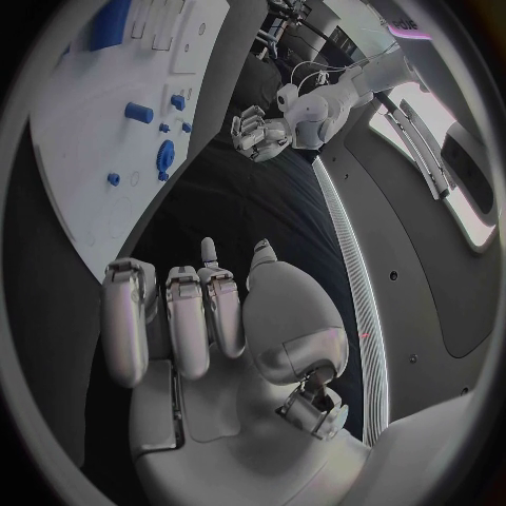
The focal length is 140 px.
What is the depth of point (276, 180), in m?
1.44
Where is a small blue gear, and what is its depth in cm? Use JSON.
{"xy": [166, 153], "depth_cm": 24.4}
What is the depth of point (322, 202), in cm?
191.2
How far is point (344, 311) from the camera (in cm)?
114.7
